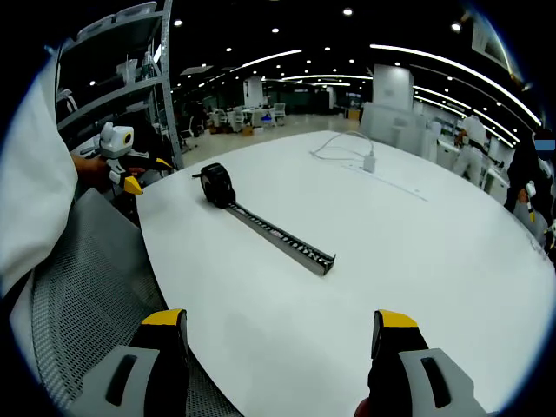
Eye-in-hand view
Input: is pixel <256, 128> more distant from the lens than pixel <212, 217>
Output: yep
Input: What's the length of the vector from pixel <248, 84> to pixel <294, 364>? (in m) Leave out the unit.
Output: 5.727
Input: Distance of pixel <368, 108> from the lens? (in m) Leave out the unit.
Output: 0.952
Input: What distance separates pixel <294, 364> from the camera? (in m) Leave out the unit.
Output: 0.141
